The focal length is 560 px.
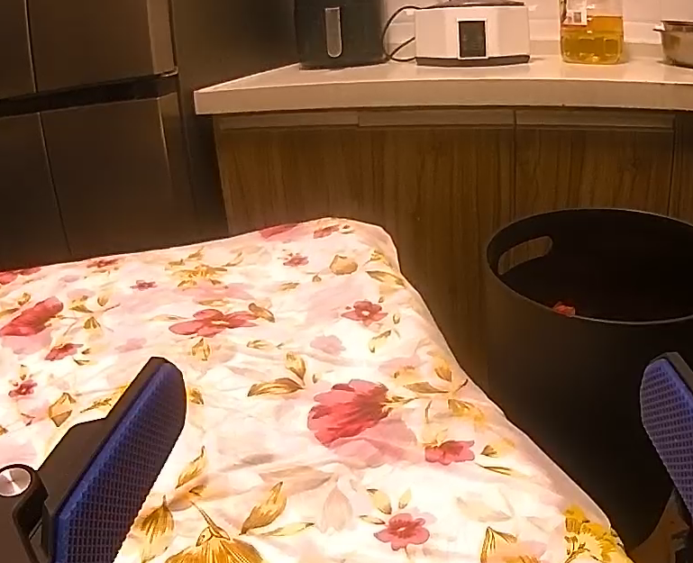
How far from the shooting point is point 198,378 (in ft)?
1.43

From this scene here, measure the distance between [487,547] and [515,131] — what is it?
0.81 metres

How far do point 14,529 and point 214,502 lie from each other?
288 mm

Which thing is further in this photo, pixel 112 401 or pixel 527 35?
pixel 527 35

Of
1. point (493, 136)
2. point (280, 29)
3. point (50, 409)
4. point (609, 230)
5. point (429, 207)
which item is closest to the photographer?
point (50, 409)

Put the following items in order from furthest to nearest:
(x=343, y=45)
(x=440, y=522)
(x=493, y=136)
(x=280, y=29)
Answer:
(x=280, y=29)
(x=343, y=45)
(x=493, y=136)
(x=440, y=522)

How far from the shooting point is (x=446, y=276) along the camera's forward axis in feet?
3.64

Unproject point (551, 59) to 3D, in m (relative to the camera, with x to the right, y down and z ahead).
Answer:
(0.476, -0.516, 1.165)

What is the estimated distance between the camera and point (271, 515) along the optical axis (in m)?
0.33

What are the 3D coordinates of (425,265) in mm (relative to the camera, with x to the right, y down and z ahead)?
(158, -32, 1110)

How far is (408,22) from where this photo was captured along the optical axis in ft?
4.27

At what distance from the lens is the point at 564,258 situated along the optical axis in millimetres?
538

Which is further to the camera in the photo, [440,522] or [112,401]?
[112,401]

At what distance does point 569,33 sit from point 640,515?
1.07 metres

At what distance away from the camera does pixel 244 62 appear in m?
1.25

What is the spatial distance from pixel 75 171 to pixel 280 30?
0.68 m

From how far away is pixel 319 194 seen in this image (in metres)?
1.11

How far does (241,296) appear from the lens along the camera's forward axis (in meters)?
0.59

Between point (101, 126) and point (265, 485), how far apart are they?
0.95 m

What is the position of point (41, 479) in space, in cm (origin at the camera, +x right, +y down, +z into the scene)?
(-5.1, 3.4, 7.9)

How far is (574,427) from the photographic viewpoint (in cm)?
38.8

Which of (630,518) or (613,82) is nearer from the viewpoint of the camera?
(630,518)

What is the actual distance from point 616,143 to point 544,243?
1.608 ft
